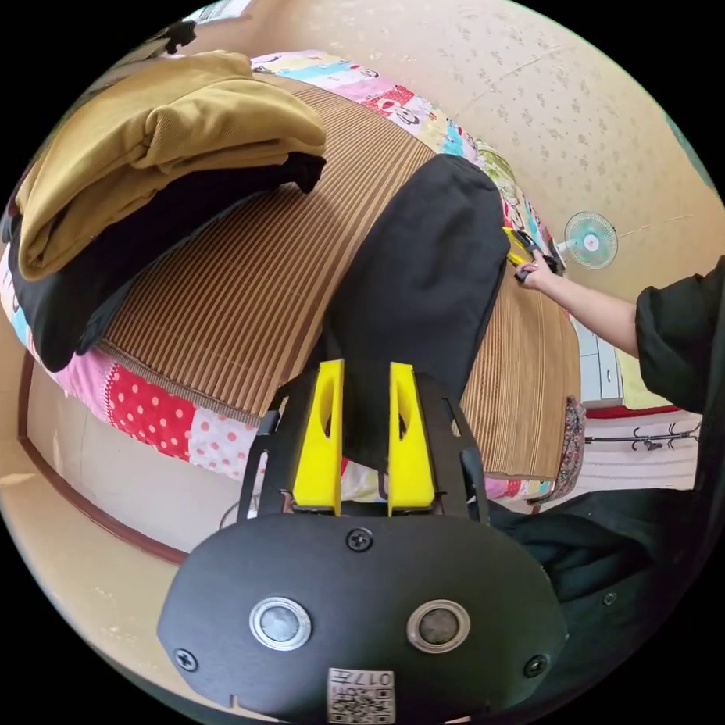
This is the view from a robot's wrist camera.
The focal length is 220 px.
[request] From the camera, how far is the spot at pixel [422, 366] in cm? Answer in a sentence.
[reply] The depth is 34.8 centimeters.
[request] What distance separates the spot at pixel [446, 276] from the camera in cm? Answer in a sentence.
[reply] It's 41.4 centimeters away.
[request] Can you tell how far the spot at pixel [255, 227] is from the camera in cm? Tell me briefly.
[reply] Approximately 25.8 centimeters.
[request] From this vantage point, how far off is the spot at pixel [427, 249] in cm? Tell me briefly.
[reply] Depth: 39.9 centimeters.
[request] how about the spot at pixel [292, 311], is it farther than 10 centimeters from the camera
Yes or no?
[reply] yes
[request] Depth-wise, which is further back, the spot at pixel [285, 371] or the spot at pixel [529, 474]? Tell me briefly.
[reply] Probably the spot at pixel [529, 474].
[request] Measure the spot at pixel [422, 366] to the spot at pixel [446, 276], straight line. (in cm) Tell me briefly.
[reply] Approximately 21.1 centimeters.
